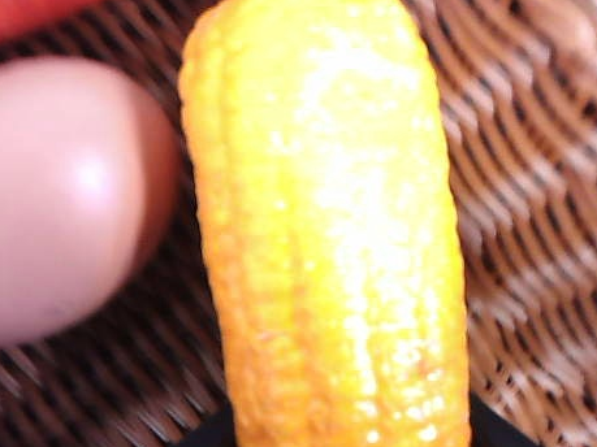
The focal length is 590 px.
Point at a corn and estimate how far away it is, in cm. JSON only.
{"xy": [334, 281], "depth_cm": 8.2}
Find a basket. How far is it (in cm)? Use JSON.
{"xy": [580, 281], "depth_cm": 12.7}
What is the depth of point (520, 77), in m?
0.11
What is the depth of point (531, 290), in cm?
13.7
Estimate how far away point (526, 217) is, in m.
0.13
